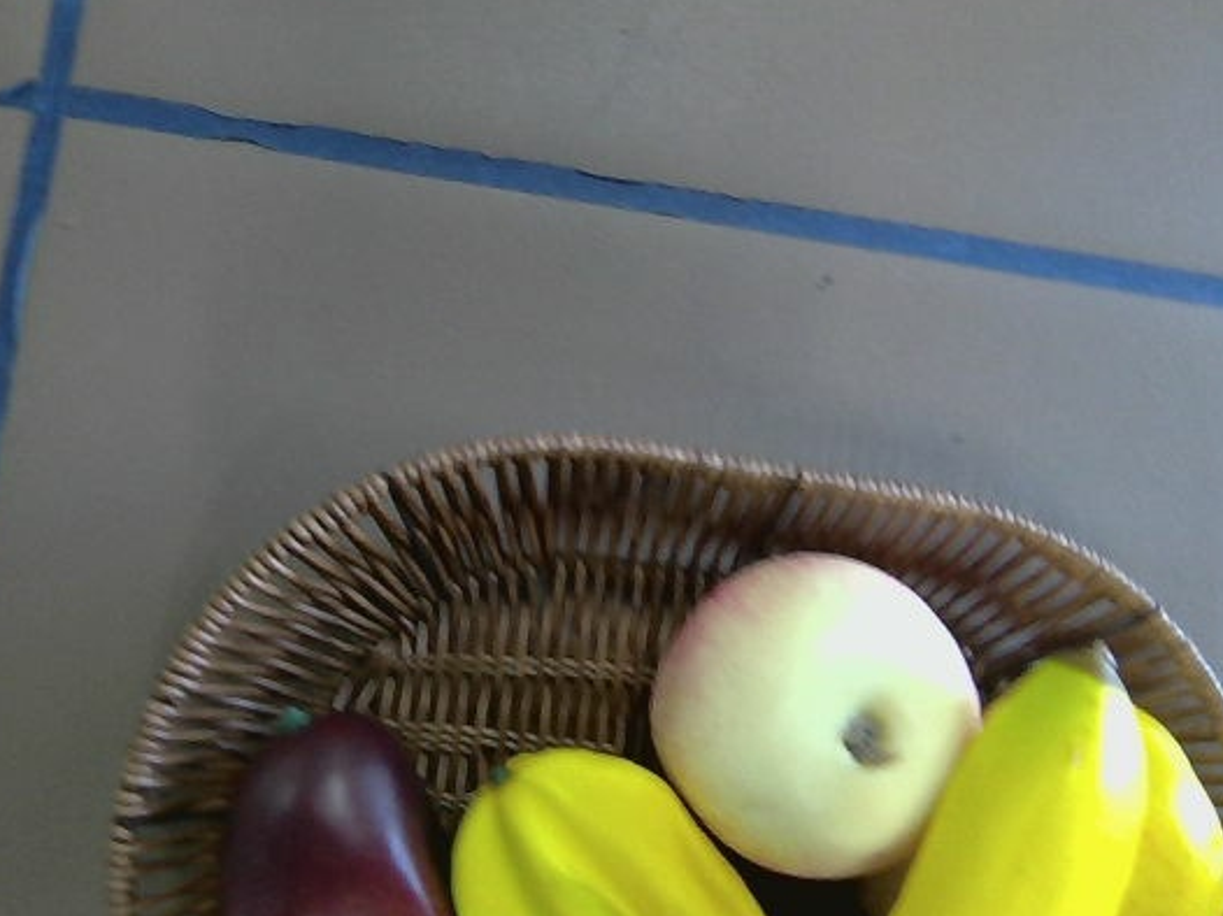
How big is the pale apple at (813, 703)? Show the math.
Physical size ≈ 7.8 cm
Opposite edges: (734, 848), (886, 573)
Size in pixels = √((886 − 734)² + (848 − 573)²) = 314 px
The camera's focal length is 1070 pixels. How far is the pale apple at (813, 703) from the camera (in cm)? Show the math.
Distance from the camera = focal length × physical size / size in pixels = 1070 × 7.8 / 314 = 26.6 cm
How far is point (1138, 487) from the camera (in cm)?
34.0
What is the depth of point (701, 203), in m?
0.334
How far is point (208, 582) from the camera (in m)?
0.324
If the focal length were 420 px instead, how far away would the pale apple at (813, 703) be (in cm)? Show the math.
Distance from the camera = focal length × physical size / size in pixels = 420 × 7.8 / 314 = 10.4 cm
